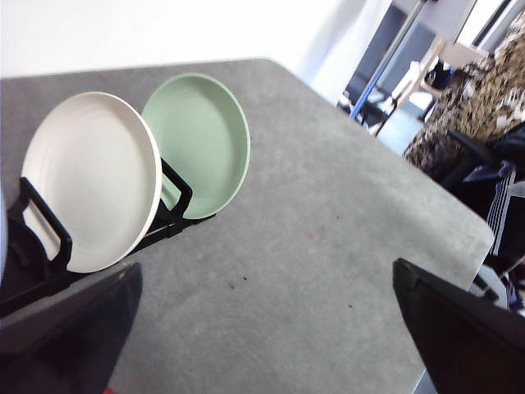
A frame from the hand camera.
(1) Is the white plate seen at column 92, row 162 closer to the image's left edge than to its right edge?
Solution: yes
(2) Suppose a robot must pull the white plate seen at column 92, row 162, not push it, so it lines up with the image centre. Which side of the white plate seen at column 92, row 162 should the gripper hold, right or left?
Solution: right
